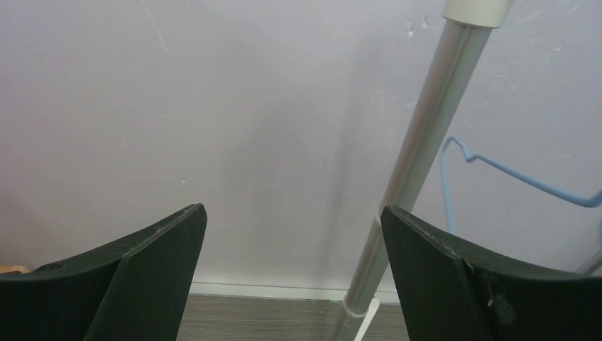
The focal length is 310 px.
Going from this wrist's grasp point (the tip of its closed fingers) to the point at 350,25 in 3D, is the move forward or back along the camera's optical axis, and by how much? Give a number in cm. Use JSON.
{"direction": "forward", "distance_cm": 16.0}

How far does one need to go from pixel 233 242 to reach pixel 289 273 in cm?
12.4

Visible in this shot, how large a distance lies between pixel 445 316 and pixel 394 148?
33.1 cm

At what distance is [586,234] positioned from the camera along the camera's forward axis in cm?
50.0

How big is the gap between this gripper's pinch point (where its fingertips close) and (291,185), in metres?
0.286

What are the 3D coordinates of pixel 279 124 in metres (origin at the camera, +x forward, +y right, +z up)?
(0.377, -0.022, 0.061)

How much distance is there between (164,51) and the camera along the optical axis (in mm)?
324

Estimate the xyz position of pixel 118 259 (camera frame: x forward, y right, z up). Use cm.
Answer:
(8.0, -4.7, -2.2)

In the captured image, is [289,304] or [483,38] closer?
[483,38]

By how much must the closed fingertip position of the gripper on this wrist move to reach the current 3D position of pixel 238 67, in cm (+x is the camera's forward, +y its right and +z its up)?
(18.6, -6.1, 13.5)

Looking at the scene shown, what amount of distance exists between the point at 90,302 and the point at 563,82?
460mm

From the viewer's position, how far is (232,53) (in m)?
0.326

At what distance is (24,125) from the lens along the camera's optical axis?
37.1 cm

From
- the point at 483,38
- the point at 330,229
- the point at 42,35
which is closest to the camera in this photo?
the point at 483,38

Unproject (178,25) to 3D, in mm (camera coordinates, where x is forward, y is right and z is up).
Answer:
(308, -120, 151)

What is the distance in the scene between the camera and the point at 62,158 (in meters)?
0.403

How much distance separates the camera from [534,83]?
1.125 feet

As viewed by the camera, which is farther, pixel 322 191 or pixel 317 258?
pixel 317 258

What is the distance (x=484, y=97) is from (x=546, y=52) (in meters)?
0.070

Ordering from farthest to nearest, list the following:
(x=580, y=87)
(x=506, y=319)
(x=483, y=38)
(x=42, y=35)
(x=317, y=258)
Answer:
(x=317, y=258) > (x=580, y=87) > (x=42, y=35) > (x=483, y=38) > (x=506, y=319)

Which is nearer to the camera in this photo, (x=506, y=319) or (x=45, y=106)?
(x=506, y=319)

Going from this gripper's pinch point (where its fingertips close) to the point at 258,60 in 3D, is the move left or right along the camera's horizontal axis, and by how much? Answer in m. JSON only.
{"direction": "left", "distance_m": 0.038}

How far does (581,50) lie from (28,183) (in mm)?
700

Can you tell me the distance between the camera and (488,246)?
0.517 m

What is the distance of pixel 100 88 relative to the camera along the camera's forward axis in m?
0.347

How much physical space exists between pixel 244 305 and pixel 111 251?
0.497 metres

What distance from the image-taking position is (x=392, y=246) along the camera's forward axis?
13.5 centimetres
